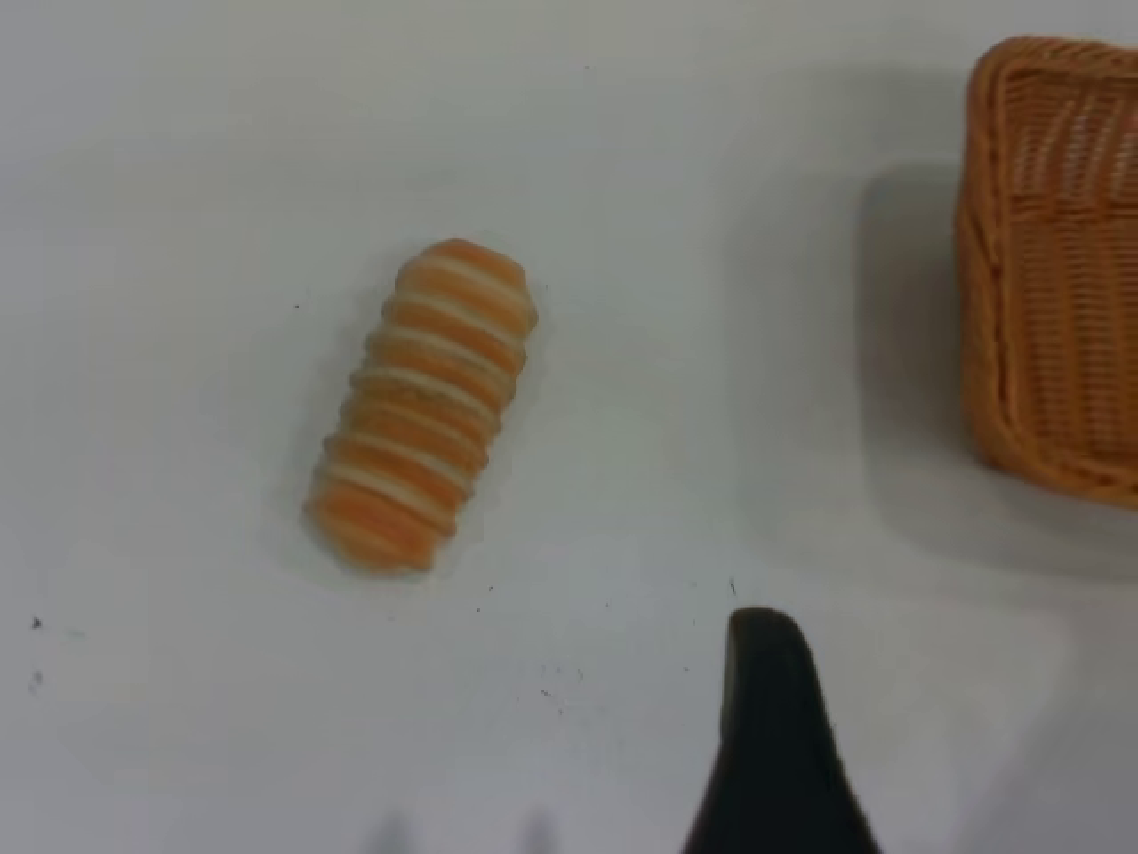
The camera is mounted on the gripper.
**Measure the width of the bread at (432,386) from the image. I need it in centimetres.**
6.0 cm

